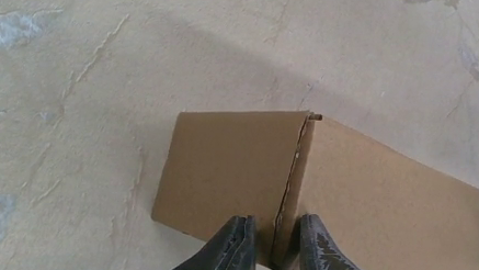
what's the forward distance to the plain brown cardboard paper box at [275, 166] from the fingertips along the approach axis
Roughly is fine.
~16 millimeters

